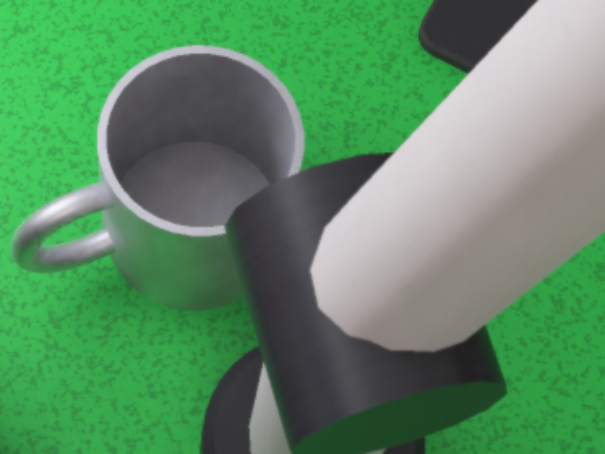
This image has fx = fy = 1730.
Give me the range from the camera to pixel column 330, row 279. Use inches.
About 17.0 in
Could you estimate how far the mug at column 180, row 171 is from the camera? Use inches.
About 26.2 in
depth of pixel column 49, row 99
Use inches.
About 26.6 in
